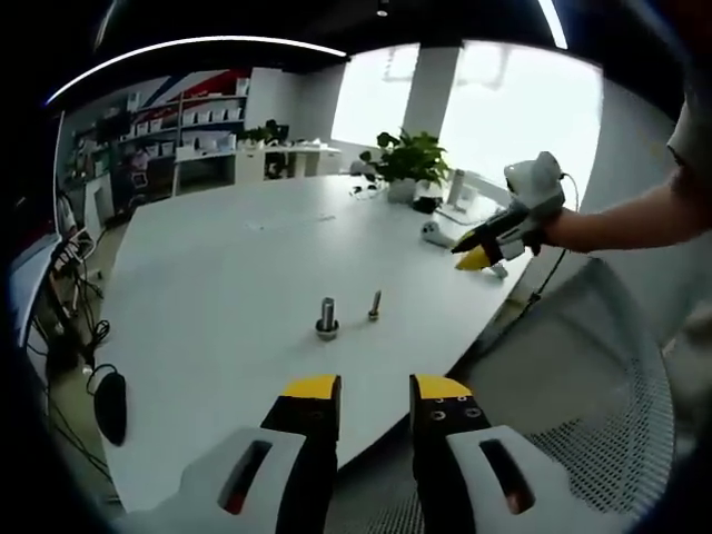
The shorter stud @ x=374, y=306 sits 39.9 cm from the camera.
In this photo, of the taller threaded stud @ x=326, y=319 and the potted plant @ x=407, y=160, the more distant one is the potted plant.
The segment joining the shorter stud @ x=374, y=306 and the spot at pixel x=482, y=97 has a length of 294.3 cm.
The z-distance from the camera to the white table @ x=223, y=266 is 45.0 cm.
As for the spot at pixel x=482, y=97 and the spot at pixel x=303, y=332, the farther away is the spot at pixel x=482, y=97.
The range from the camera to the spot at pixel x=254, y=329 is 33.5 cm.
